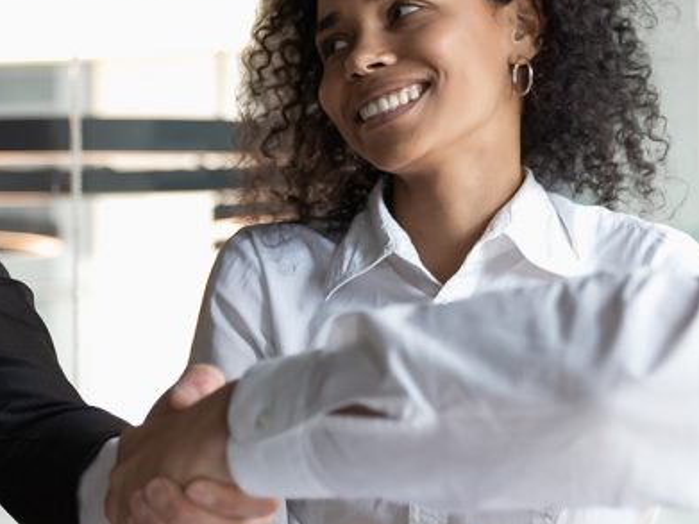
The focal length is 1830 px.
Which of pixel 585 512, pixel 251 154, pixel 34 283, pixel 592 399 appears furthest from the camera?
pixel 34 283

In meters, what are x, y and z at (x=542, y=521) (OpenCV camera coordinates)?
(0.24, 0.32, 2.29)

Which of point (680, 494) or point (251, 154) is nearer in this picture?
point (680, 494)

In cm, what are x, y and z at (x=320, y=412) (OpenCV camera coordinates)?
(-2, 10, 123)

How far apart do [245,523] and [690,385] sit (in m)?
0.50

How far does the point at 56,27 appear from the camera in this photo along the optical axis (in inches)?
174

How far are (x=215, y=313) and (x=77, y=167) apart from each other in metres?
2.03

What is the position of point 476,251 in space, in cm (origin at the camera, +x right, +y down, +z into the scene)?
(17, -1, 242)

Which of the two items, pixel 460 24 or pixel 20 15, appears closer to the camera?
pixel 460 24

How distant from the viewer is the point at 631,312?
45.7 inches

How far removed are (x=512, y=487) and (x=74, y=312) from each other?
129 inches

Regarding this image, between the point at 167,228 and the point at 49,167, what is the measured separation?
0.32 metres

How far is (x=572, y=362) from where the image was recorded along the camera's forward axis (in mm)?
1161

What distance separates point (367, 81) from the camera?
2456mm

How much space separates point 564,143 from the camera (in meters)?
2.83

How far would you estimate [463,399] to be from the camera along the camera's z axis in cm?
118

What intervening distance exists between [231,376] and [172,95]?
6.94 feet

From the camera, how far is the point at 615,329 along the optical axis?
1155 millimetres

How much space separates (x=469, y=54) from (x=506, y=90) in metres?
0.13

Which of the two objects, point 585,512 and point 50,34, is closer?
point 585,512

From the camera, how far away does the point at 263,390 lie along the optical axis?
4.22ft

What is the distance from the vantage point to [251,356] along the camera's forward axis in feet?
7.92

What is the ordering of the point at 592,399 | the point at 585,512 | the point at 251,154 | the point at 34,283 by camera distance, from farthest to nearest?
the point at 34,283, the point at 251,154, the point at 585,512, the point at 592,399
